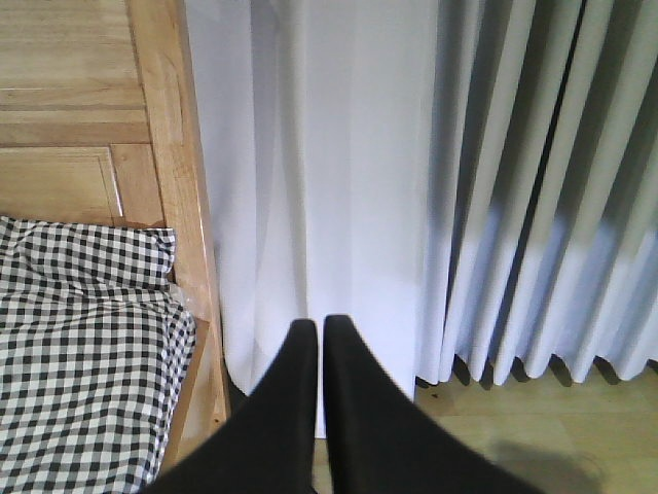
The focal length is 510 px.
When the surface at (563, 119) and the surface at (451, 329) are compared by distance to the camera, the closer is the surface at (563, 119).
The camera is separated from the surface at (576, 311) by one hundred twenty-eight centimetres.
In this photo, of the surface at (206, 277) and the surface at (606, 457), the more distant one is the surface at (606, 457).
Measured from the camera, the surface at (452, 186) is one hundred four centimetres away.
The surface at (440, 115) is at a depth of ninety-eight centimetres.
